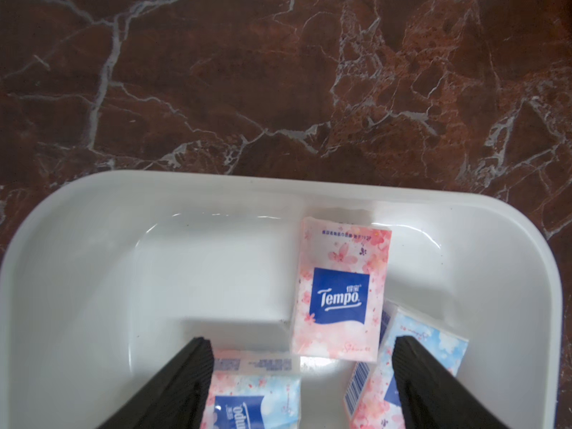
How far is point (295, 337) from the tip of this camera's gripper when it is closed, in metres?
0.046

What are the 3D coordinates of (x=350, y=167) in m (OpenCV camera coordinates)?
(0.046, -0.031, 0.167)

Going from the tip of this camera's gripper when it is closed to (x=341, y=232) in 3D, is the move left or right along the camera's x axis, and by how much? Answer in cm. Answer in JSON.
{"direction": "right", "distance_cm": 2.6}

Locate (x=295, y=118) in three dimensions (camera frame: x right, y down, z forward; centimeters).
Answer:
(0.7, -6.2, 16.6)

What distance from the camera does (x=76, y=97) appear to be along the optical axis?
16.5 cm

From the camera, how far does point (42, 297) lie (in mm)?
111

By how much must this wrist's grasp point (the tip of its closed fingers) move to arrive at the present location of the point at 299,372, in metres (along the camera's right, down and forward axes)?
(0.002, 0.039, 0.049)

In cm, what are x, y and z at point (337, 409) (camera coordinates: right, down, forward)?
(3.7, 12.9, 16.8)

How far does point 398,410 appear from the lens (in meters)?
0.139

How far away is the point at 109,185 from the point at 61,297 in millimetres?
61

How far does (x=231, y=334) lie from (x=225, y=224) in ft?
0.230

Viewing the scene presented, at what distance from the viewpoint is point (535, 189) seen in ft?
0.555

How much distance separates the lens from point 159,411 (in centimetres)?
6.6

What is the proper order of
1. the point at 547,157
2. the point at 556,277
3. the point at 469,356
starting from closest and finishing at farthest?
the point at 556,277
the point at 469,356
the point at 547,157

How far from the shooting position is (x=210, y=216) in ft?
0.534

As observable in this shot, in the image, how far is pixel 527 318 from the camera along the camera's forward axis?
11.3 cm

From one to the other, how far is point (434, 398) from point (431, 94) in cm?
17.6

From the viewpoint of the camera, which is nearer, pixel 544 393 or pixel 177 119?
pixel 544 393

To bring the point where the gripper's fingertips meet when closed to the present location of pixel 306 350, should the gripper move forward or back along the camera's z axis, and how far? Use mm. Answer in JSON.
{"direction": "forward", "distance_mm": 43}

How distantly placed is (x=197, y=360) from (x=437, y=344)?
13.5cm

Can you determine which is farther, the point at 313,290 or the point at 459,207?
the point at 313,290

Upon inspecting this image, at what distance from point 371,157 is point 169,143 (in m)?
0.138

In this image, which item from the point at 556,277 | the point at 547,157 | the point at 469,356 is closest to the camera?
the point at 556,277

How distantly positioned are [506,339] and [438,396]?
10.2cm

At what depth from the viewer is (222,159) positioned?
0.167 metres

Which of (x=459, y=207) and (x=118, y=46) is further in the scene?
(x=118, y=46)

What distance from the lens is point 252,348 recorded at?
167 mm
